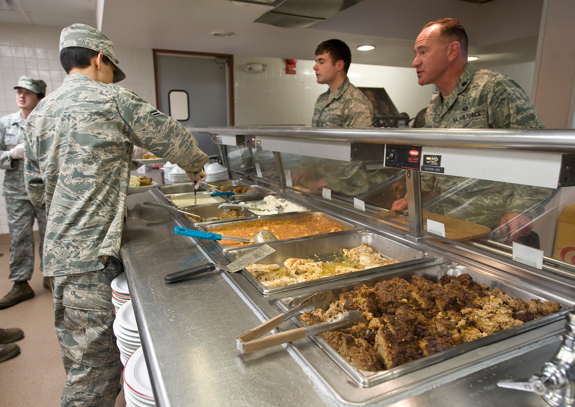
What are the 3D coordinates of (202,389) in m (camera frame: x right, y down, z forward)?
(-0.17, 0.38, 0.74)

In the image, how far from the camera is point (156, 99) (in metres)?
5.41

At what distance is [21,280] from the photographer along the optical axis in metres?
3.60

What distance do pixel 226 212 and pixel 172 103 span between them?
394 cm

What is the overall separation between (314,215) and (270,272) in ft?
2.64

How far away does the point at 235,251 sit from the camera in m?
1.53

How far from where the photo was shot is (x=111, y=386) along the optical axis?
1.78 meters

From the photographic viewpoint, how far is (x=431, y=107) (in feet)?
7.77

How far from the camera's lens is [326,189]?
2311mm

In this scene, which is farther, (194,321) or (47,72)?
(47,72)

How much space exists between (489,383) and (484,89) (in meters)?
1.76

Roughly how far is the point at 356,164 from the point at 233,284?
1247 millimetres

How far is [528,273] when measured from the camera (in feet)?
3.78

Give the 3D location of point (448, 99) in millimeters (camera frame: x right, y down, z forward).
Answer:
(991, -638, 2215)

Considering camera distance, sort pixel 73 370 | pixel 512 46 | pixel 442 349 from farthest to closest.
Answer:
pixel 512 46 > pixel 73 370 > pixel 442 349

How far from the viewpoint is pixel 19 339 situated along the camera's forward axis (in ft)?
9.72

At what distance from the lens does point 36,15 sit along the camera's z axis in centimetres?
432

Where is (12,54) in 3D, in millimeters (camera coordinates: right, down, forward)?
(-3612, -1962, 4723)

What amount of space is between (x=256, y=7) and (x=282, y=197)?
1.43 m

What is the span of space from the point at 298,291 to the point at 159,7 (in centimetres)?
256

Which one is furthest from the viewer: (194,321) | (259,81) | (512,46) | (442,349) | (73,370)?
(259,81)

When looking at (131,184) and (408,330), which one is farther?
(131,184)

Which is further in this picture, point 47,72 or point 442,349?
point 47,72
